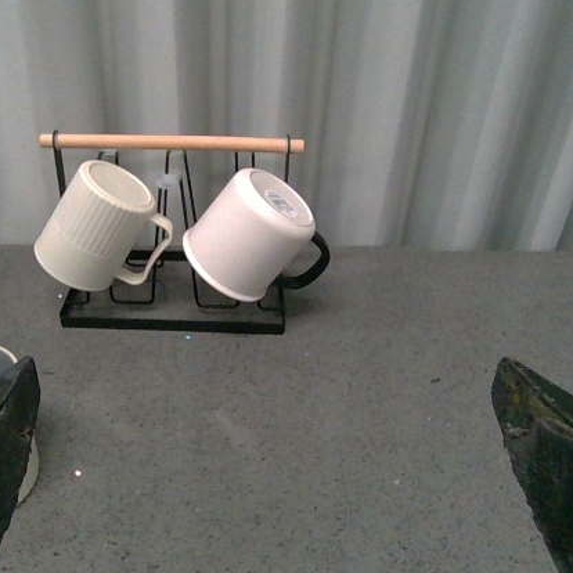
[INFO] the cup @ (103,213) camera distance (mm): 468
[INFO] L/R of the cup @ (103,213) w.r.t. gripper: left
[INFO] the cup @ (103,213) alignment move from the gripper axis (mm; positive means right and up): (-100, -140)
